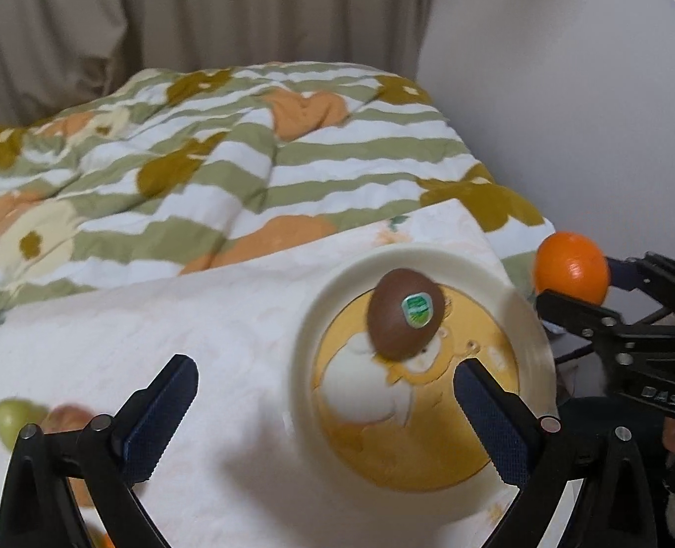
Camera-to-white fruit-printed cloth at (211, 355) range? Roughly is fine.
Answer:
204 millimetres
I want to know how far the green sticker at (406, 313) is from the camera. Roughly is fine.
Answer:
184 millimetres
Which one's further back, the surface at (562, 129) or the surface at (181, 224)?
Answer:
the surface at (562, 129)
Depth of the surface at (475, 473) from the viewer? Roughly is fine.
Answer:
164 millimetres
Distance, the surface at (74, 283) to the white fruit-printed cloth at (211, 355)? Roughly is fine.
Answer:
417 millimetres
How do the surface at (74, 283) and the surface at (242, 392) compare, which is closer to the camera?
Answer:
the surface at (242, 392)
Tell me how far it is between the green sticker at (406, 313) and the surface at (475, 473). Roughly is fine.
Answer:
130 millimetres
